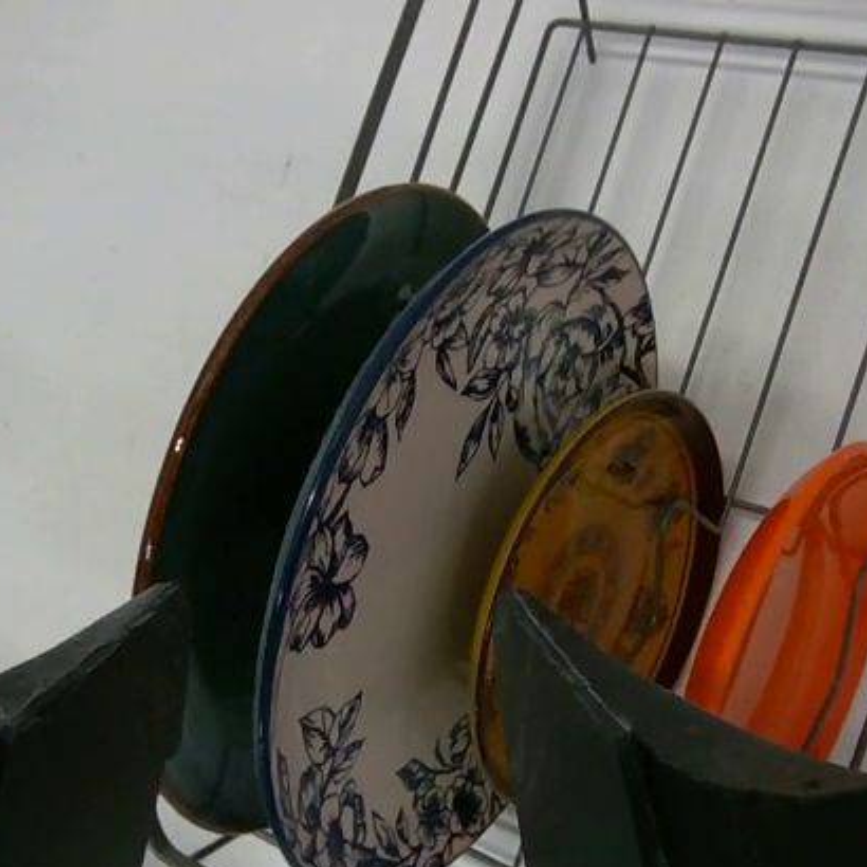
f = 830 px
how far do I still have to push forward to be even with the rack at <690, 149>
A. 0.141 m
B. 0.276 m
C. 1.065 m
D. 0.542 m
B

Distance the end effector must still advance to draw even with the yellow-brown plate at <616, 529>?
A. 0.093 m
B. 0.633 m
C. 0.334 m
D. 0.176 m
A

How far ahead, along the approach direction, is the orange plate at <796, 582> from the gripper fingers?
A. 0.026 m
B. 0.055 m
B

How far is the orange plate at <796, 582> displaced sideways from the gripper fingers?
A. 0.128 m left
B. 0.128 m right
B

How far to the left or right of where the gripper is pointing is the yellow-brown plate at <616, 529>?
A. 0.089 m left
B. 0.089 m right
B

